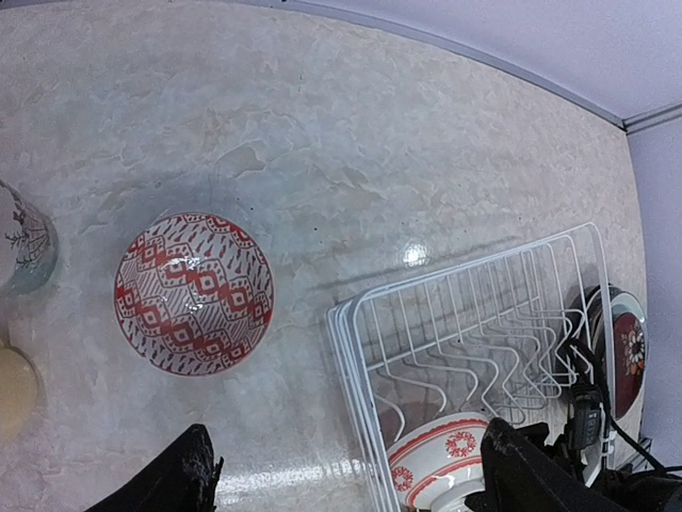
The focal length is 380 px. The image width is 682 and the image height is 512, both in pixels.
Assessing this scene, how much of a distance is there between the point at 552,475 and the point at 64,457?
36.7cm

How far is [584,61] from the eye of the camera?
0.476 metres

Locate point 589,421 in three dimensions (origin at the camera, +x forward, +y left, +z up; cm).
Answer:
(23.3, -19.6, -13.0)

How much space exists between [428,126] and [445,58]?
120 millimetres

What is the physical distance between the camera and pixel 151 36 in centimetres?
30.3

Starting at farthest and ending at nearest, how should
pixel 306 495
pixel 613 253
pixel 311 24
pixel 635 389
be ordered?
pixel 613 253 > pixel 635 389 > pixel 311 24 > pixel 306 495

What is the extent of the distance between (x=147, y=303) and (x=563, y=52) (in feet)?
2.106

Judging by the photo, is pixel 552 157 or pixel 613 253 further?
pixel 613 253

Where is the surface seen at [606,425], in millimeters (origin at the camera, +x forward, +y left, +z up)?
(227, -211, -134)

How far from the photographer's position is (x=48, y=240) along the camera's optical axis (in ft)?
0.758

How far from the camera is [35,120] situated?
0.255 meters

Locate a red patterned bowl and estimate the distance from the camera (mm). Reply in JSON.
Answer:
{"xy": [194, 291], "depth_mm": 254}

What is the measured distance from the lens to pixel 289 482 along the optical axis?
312 mm

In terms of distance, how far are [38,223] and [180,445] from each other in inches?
9.33

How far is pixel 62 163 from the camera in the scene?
10.44 inches

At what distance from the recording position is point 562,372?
45.4 cm

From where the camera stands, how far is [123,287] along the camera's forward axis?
0.234 m

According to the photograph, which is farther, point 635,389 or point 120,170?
point 635,389
